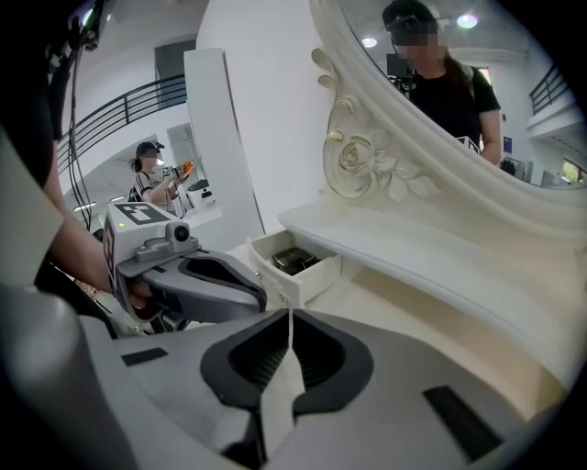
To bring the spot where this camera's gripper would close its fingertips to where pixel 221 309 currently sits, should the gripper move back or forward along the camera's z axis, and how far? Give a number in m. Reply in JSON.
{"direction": "back", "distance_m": 0.024}

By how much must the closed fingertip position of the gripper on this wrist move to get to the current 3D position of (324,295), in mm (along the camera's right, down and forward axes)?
(54, 36, 104)

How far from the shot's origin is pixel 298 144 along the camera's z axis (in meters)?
0.36

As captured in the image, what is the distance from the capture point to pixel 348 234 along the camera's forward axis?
0.591 ft

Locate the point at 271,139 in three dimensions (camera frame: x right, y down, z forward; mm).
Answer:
(-91, -387, 464)

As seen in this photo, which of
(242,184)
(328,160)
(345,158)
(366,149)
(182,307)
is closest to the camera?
(182,307)

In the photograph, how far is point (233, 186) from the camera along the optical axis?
2.643 ft

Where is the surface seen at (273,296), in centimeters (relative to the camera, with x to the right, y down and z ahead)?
(-3.1, 8.4, 19.5)

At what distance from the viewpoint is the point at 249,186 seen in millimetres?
851

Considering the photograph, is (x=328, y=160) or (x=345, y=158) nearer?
(x=345, y=158)

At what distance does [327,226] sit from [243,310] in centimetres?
16.7

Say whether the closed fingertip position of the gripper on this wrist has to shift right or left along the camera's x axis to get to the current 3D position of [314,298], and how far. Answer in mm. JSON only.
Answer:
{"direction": "right", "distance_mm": 38}

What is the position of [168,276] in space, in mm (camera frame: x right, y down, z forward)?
(-100, 29, 85)

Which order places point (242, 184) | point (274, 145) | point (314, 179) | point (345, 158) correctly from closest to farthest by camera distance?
point (345, 158) < point (314, 179) < point (274, 145) < point (242, 184)

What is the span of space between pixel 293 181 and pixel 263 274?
374 millimetres

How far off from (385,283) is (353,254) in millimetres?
113

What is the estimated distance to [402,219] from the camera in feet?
0.62

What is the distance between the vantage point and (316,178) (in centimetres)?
36.5

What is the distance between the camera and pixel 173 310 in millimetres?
78

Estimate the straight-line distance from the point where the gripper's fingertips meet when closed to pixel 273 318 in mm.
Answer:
16

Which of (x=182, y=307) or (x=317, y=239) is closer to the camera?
(x=182, y=307)

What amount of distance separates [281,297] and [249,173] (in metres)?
0.86

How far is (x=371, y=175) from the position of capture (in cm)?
20.2

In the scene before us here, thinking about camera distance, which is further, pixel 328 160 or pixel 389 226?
pixel 328 160

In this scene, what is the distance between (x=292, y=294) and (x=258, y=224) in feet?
2.89

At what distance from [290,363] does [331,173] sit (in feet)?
1.07

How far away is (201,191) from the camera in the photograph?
171.2 cm
